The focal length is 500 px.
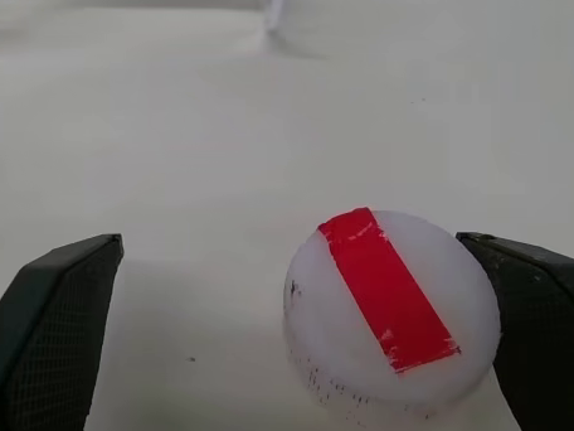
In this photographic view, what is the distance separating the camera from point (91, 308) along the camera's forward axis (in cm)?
7.8

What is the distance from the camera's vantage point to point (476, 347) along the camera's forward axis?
0.08 m

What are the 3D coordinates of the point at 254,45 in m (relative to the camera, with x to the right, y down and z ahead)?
(-0.011, -0.057, 0.166)

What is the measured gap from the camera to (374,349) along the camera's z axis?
79 millimetres

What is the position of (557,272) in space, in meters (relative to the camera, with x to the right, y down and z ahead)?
(0.039, 0.008, 0.076)

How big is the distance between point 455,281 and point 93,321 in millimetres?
59

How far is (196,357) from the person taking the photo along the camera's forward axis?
87mm

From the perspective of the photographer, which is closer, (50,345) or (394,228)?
(50,345)

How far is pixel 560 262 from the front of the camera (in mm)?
77

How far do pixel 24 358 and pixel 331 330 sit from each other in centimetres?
4.5

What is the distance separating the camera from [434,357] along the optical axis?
0.08 meters

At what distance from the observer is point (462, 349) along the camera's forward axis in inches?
3.15

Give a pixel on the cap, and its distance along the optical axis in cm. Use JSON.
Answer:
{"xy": [393, 314], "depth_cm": 8.1}

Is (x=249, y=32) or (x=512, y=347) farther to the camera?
(x=249, y=32)

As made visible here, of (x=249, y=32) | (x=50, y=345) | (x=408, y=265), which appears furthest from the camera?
(x=249, y=32)

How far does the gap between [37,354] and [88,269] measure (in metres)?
0.02

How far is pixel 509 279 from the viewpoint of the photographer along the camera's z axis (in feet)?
0.27
